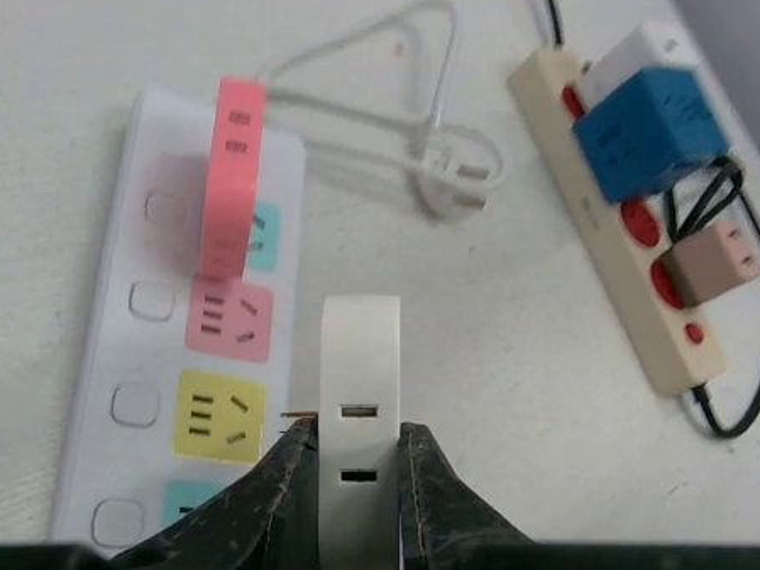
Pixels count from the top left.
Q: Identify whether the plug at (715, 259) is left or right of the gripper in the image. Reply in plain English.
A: Relative to my fingers, the plug at (715, 259) is on my right.
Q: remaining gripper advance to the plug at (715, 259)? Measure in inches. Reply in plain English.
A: In the pointing direction, the distance still to close between the jaws and the plug at (715, 259) is 9 in.
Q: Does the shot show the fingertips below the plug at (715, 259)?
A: Yes.
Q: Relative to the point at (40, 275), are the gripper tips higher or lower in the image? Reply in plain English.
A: The gripper tips are lower in the image.
